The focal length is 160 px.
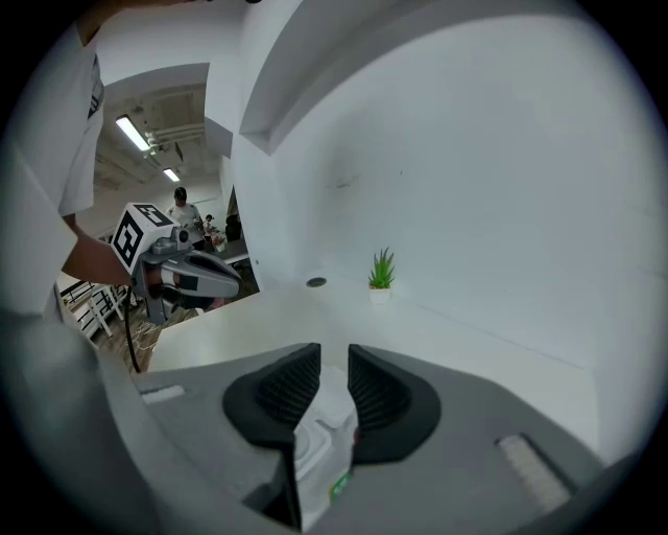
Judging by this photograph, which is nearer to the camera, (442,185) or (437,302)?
(442,185)

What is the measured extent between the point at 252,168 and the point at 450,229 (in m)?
0.949

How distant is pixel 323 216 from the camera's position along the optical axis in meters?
0.534

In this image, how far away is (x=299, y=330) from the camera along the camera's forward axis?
1.041ft

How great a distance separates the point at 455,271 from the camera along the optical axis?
0.820 ft

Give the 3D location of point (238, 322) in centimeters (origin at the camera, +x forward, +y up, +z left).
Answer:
(35.4, -14.2, 24.3)

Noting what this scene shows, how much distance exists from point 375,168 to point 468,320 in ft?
1.235

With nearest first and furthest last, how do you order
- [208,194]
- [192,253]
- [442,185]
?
[192,253] < [442,185] < [208,194]

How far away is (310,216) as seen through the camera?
0.602 meters

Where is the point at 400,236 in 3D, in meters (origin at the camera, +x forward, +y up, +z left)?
(0.327, 0.066, -0.146)

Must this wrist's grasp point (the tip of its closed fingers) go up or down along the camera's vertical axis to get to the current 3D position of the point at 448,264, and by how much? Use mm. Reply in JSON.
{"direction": "up", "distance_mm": 57}

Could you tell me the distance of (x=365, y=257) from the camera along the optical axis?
0.431 meters

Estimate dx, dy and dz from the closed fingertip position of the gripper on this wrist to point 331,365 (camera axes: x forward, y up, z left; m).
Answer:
(0.126, -0.107, -0.003)

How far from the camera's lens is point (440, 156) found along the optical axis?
20.4 centimetres

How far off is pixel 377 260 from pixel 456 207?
0.223 meters

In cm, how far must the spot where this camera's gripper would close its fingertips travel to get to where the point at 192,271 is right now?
17.9

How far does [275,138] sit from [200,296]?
86.6cm

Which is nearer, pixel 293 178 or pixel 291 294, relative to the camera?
pixel 291 294

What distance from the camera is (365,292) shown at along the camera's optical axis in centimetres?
42.6

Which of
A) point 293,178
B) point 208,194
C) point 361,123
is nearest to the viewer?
point 361,123

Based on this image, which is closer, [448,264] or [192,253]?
[192,253]

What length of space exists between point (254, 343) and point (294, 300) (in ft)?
0.546

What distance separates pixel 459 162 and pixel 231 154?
4.047ft

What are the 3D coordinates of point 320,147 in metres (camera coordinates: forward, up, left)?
(0.427, 0.376, 0.041)

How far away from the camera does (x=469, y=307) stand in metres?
0.242

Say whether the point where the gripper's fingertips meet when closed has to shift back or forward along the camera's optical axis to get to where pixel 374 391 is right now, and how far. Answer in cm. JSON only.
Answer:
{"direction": "back", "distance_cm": 3.1}

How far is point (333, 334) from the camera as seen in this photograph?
297 millimetres
